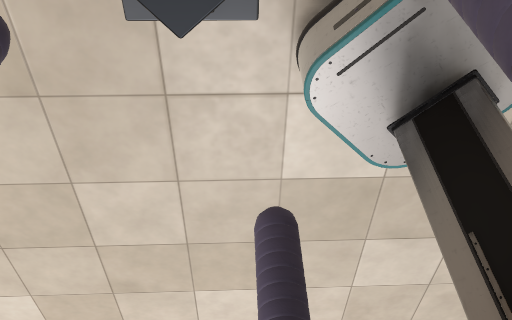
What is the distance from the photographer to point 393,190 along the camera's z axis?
1856 millimetres

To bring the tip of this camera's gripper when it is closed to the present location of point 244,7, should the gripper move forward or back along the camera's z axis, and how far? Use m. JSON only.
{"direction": "forward", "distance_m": 0.169}

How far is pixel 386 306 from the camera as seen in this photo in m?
2.509

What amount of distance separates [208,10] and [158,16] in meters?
0.027

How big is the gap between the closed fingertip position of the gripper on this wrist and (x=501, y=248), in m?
0.916

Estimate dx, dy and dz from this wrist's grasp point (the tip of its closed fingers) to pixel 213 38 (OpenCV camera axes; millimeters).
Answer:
(-116, -331, 1220)

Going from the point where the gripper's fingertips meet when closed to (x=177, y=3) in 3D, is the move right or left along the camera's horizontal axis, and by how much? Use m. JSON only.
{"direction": "left", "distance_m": 0.032}

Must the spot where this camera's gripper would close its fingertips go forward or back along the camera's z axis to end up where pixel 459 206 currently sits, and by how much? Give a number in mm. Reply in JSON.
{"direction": "forward", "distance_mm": 865}

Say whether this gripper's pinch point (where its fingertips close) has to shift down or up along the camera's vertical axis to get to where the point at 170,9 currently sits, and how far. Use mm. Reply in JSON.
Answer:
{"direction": "up", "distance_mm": 53}

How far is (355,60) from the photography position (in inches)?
44.41

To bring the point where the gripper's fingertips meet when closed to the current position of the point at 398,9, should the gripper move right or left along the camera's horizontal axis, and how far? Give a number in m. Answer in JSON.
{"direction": "right", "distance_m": 0.330}

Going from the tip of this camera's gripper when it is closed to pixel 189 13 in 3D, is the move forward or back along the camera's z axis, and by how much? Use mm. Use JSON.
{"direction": "forward", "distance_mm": 105}

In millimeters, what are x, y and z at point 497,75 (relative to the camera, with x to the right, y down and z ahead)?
(615, -215, 1176)

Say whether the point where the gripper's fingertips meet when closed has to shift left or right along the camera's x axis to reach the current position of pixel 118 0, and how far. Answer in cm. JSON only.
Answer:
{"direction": "left", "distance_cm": 36.8}

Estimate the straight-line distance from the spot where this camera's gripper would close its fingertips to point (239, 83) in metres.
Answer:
1.351

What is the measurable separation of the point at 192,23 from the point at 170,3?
15 mm

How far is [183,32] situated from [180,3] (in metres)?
0.016

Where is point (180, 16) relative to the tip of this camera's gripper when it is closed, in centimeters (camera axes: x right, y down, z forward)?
(-3.1, -5.0, 10.6)

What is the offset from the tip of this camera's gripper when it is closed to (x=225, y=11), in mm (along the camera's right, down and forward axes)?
(-12, -73, 170)

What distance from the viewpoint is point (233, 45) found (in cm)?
137.6
